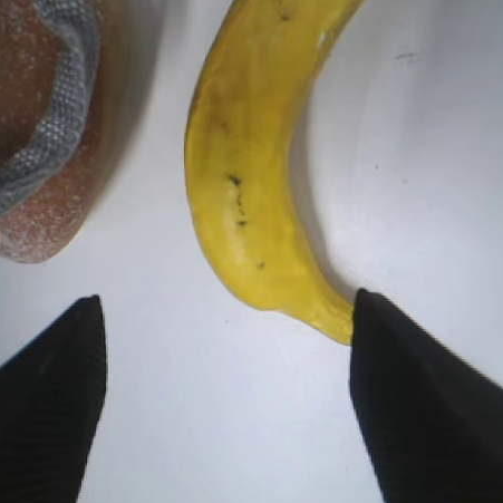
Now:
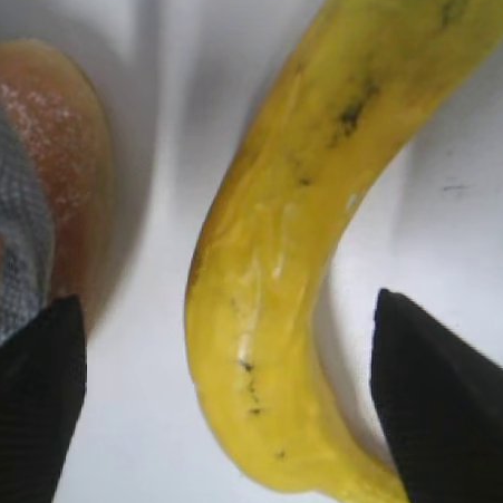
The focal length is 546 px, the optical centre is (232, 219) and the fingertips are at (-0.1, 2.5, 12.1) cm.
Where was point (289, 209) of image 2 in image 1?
[272, 42]
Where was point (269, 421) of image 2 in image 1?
[252, 232]
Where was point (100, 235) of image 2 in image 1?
[115, 82]
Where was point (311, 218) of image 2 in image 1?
[289, 50]
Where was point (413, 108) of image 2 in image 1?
out of view
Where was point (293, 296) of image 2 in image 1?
[274, 120]
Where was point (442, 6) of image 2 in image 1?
out of view
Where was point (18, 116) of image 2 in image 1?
out of view
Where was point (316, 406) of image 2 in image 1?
[291, 225]
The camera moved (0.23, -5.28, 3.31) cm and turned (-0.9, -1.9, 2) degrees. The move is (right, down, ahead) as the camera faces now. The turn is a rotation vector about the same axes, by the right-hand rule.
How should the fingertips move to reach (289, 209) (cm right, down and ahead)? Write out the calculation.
In image 1: (272, 42)
Lens distortion: small
With the camera's turn undone = (272, 42) rotated by (0.9, 1.9, -2) degrees = (284, 30)
Parallax in y = 30 - 209 = -179 px
Pixels from centre = 30 - 219 = -189 px
Depth = (focal length * move down - pixels from centre * move ahead) / parallax = (546 * (-5.28) - (-189) * 3.31) / (-179) = (-2882.88 - (-625.59)) / (-179) = -2257.29 / (-179) = 12.6 cm
Right of the camera = (x - centre x) * depth / focal length = (289 - 232) * 12.6 / 546 = 1.3 cm
Down from the camera = (y - centre y) * depth / focal length = (209 - 219) * 12.6 / 546 = -0.2 cm
From the fingertips = (right, down, depth) - fingertips = (1.3, -0.2, 12.6) - (-0.1, 2.5, 12.1) = (1.4, -2.7, 0.5) cm
Between the fingers? no
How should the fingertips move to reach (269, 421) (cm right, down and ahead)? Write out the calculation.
In image 1: (252, 232)
Lens distortion: small
With the camera's turn undone = (252, 232) rotated by (0.9, 1.9, -2) degrees = (270, 222)
Parallax in y = 222 - 421 = -199 px
Pixels from centre = 222 - 219 = 3 px
Depth = (focal length * move down - pixels from centre * move ahead) / parallax = (546 * (-5.28) - 3 * 3.31) / (-199) = (-2882.88 - 9.93) / (-199) = -2892.81 / (-199) = 14.5 cm
Right of the camera = (x - centre x) * depth / focal length = (269 - 232) * 14.5 / 546 = 1.0 cm
Down from the camera = (y - centre y) * depth / focal length = (421 - 219) * 14.5 / 546 = 5.4 cm
From the fingertips = (right, down, depth) - fingertips = (1.0, 5.4, 14.5) - (-0.1, 2.5, 12.1) = (1.1, 2.9, 2.4) cm
Between the fingers? no
